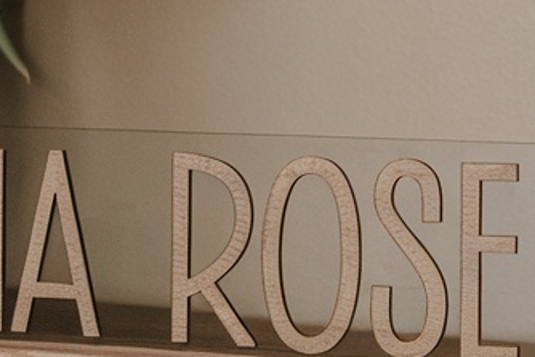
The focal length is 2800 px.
Q1. Estimate the true distance between the clear acrylic panel at 128,234 and the laser-cut wooden letter at 185,245. In centimeters, please.
A1. 2.2

Q2. Measure how far pixel 362,335 and pixel 176,95 are from each other. In centimeters, please.
A2. 29.7

Q3. Distance of the clear acrylic panel at 128,234 from camera < 40 centimetres? Return a boolean.
A3. False

Q4. Say the depth of pixel 4,351. In centimeters, please.
A4. 73.5

Q5. How far away from the viewer does the laser-cut wooden letter at 185,245 sit in centimeters?
A5. 73.5

Q6. Does pixel 462,196 lie farther from the camera than pixel 176,95? Return a boolean.
A6. False

Q7. From this vantage point, how far off is pixel 362,335 in centimeters?
A7. 73.2

